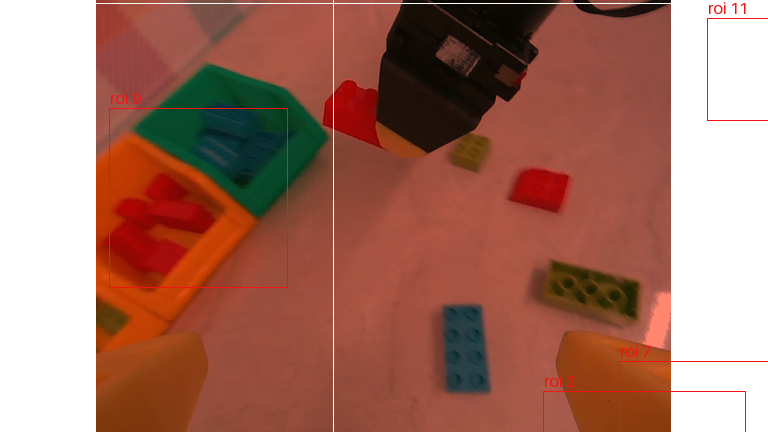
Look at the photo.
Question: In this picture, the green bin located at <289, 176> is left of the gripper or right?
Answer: Left.

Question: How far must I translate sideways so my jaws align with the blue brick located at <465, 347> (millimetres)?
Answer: Right by 65 mm.

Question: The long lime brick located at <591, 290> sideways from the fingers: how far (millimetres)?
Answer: Right by 164 mm.

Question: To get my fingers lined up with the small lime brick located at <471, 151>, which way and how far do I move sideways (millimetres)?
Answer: Right by 93 mm.

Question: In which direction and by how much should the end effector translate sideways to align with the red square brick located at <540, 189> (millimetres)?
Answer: Right by 147 mm.

